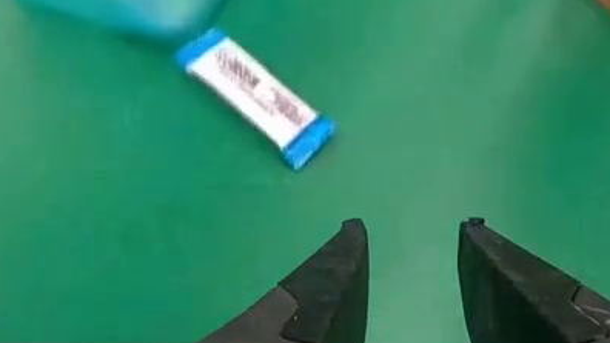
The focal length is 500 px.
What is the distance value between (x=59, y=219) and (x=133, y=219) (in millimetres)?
32

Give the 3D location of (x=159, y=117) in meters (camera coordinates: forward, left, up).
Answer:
(0.275, 0.076, 0.029)

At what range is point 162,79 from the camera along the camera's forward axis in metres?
0.285

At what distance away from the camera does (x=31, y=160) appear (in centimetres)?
25.8

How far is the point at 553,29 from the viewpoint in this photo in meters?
0.332

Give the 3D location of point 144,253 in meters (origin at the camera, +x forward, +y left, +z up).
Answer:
(0.243, 0.073, -0.038)

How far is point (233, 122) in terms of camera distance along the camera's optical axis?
0.277 m

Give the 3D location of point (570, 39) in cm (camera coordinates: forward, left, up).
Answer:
(33.0, -18.9, 9.4)

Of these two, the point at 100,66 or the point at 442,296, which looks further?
the point at 100,66

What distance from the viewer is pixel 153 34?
0.285m

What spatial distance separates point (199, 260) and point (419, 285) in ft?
0.352

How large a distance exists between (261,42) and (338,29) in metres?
0.049

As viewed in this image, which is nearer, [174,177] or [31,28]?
[174,177]

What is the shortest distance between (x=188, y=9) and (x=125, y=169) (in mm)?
90

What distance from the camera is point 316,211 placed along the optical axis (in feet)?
0.848

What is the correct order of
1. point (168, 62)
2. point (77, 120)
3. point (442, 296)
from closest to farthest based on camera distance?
1. point (442, 296)
2. point (77, 120)
3. point (168, 62)

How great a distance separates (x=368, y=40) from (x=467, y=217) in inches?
5.02

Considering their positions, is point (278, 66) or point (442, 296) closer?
point (442, 296)

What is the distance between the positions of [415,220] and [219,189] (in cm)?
10.2

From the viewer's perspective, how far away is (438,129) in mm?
287

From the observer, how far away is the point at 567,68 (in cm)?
31.7

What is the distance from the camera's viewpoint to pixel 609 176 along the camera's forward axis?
0.283 m

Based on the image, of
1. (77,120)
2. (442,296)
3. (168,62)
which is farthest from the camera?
(168,62)
